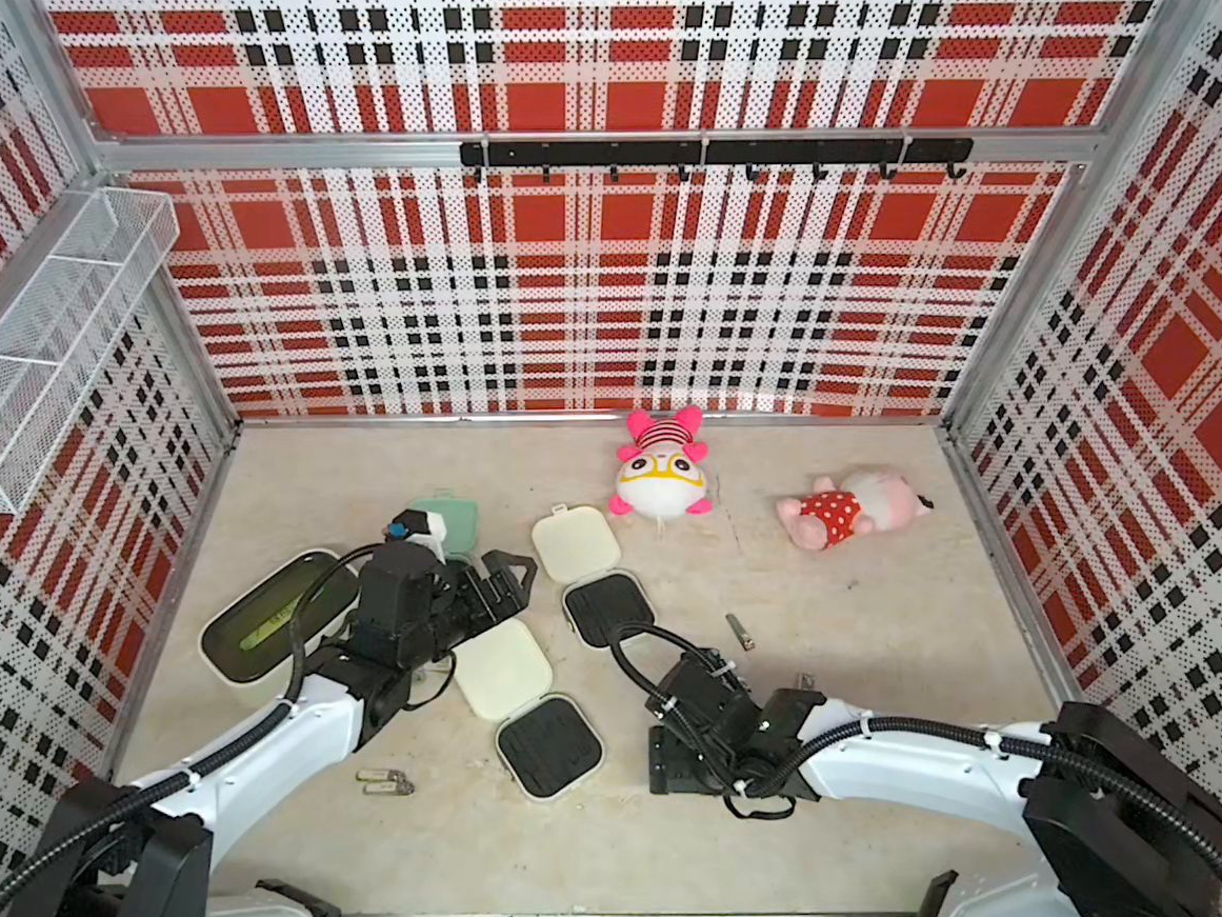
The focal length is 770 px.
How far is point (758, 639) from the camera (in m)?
0.98
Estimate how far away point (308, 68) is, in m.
0.85
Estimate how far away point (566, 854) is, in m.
0.83
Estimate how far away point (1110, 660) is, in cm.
94.0
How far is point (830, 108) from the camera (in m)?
0.90
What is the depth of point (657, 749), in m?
0.80
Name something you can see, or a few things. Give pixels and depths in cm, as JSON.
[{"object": "pink strawberry plush toy", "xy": [828, 518], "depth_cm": 103.1}, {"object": "pink owl plush toy", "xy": [661, 474], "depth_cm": 106.8}, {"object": "black hook rail", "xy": [545, 155], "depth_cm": 89.3}]
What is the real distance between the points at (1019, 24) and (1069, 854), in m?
0.83
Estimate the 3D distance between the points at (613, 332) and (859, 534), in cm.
45.8
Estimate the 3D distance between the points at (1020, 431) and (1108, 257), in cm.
27.1
